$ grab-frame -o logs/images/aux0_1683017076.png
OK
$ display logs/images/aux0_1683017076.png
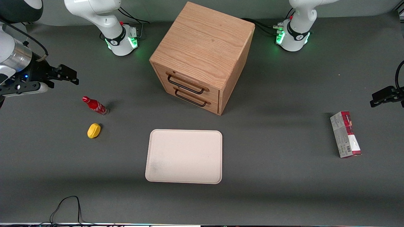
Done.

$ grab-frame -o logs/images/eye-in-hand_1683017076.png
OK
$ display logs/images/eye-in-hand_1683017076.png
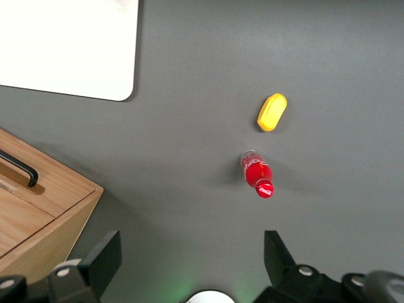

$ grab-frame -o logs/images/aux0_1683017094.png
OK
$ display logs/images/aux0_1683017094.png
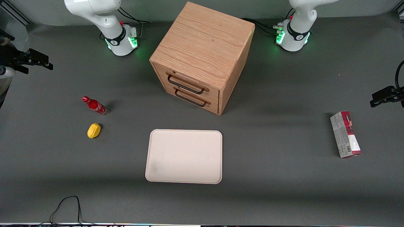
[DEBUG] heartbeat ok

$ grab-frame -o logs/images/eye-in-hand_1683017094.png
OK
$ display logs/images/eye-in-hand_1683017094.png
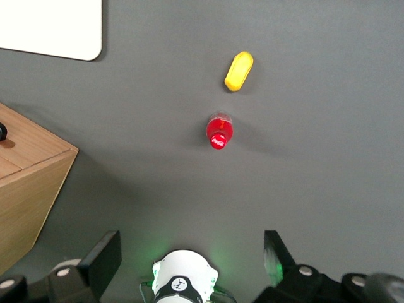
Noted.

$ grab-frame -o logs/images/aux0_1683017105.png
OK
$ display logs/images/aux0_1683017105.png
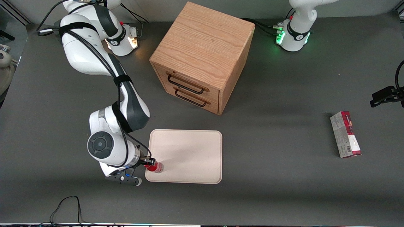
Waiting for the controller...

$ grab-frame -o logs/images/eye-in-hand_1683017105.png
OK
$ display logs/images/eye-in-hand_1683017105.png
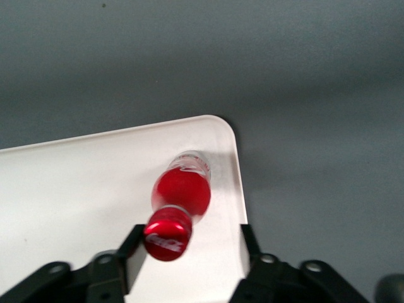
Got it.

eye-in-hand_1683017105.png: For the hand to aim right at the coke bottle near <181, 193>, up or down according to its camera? It's up.
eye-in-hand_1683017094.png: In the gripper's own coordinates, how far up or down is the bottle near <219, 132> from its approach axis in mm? About 52 millimetres up.
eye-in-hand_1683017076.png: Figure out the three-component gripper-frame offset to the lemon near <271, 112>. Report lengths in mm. Estimate: 146 millimetres to the right, 90 millimetres up and 363 millimetres forward.
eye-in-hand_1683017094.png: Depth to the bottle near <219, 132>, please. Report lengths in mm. 405 millimetres, roughly.
